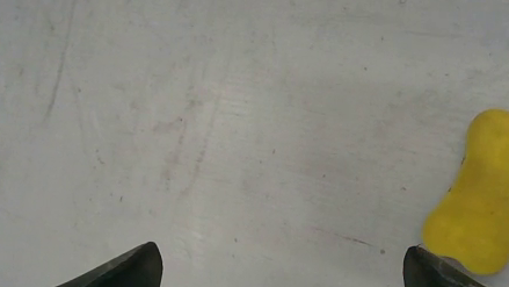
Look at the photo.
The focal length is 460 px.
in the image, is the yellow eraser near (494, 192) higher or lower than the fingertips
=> higher
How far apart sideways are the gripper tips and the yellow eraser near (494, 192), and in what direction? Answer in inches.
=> right: 3.6
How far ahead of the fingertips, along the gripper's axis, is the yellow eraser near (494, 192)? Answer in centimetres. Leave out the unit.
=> 5.1
